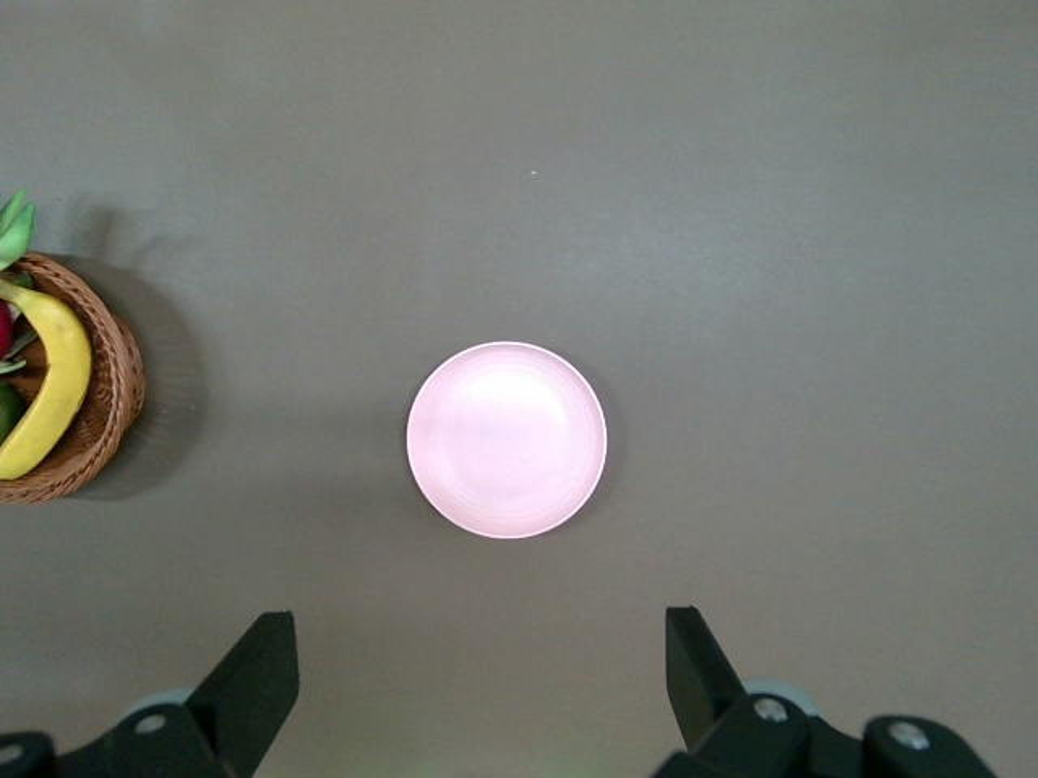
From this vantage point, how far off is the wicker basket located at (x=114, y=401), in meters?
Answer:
0.584 meters
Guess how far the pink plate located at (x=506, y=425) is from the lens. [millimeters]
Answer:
629 millimeters
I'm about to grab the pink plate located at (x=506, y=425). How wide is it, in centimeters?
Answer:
19.5 centimeters
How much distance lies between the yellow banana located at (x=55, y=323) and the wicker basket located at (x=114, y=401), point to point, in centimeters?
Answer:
9.3 centimeters
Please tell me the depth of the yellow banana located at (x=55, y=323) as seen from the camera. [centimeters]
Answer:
58.5 centimeters
